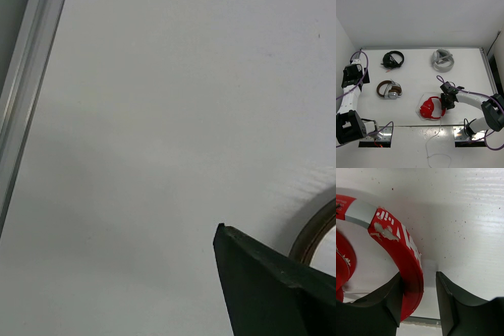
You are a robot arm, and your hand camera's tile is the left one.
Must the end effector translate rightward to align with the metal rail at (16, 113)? no
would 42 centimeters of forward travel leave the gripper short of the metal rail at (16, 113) no
